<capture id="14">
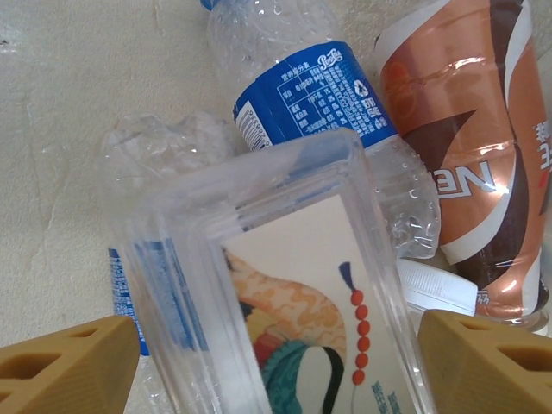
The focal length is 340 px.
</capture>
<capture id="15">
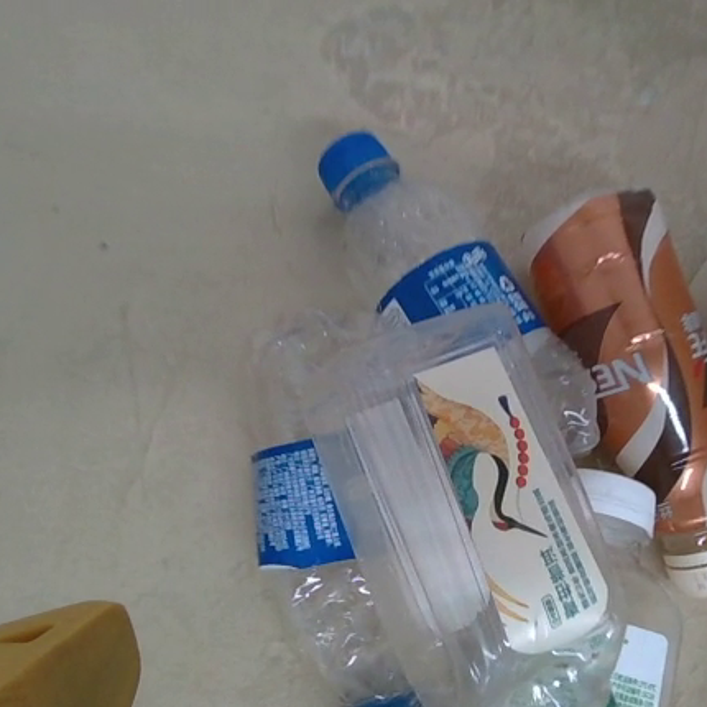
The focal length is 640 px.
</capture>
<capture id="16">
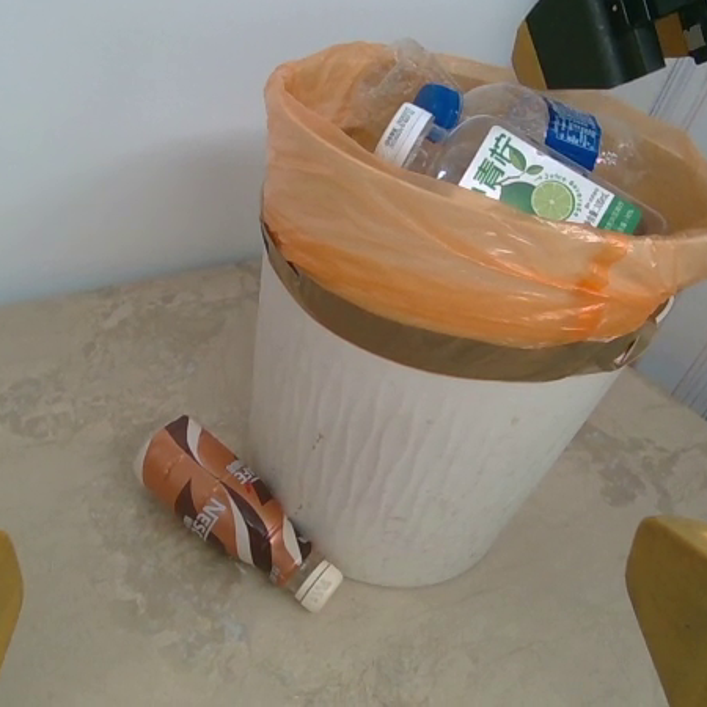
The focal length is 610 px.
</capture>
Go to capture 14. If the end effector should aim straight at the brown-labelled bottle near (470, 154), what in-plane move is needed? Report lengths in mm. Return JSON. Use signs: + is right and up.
{"right_mm": 75, "up_mm": 33}

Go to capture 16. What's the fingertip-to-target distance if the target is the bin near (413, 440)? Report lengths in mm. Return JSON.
{"value_mm": 251}

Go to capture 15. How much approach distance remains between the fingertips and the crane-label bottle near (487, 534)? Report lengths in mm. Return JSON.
{"value_mm": 55}

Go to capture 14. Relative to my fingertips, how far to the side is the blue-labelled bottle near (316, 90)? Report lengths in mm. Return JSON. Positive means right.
{"right_mm": 14}

